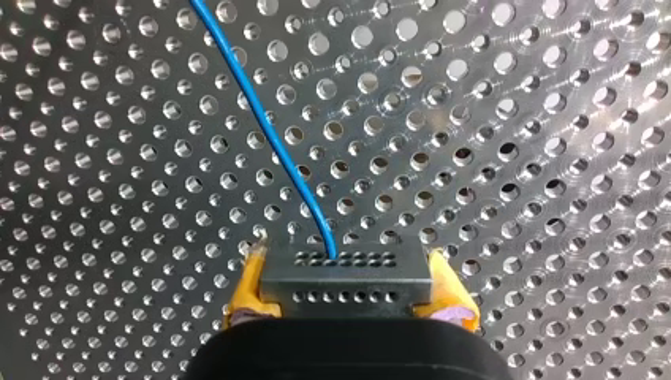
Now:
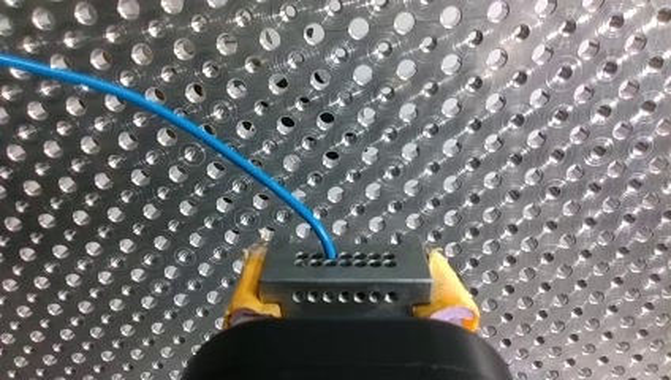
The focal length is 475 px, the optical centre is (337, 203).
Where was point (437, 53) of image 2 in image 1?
out of view
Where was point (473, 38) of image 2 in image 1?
out of view
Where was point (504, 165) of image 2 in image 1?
out of view
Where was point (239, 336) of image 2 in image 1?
on the gripper
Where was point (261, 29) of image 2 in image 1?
out of view
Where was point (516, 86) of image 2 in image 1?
out of view
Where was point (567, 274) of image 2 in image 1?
out of view
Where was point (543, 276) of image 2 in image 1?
out of view
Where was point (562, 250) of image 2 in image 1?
out of view
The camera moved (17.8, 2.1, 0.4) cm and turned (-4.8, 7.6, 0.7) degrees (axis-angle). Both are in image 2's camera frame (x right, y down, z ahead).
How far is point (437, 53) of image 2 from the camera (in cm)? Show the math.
Match in image 1: out of view, so can't triangulate
Depth by eye ~ 21.6 cm
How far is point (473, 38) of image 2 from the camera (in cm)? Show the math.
Match in image 1: out of view, so can't triangulate
Depth by eye ~ 21.4 cm
